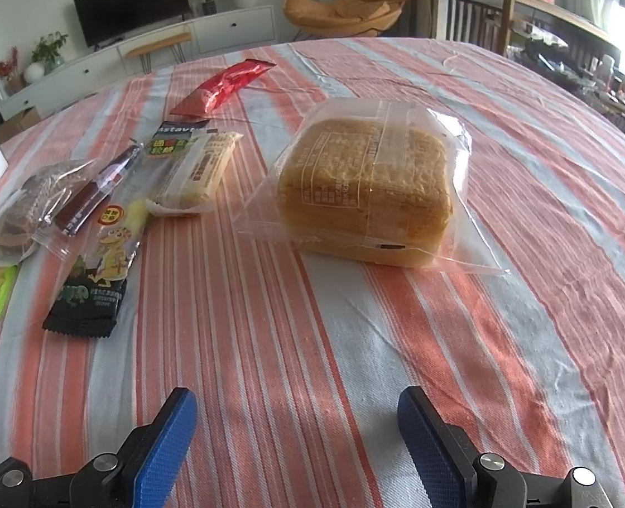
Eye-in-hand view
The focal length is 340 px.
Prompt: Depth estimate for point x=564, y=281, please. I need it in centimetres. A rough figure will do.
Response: 15 centimetres

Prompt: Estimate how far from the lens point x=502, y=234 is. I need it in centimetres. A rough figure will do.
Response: 17 centimetres

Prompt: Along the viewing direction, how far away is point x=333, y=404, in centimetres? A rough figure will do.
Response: 12 centimetres

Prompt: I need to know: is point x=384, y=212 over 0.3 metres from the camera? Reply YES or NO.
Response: NO

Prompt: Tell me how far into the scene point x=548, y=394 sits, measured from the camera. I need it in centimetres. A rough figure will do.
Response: 11 centimetres

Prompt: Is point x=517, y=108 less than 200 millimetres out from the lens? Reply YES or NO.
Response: NO

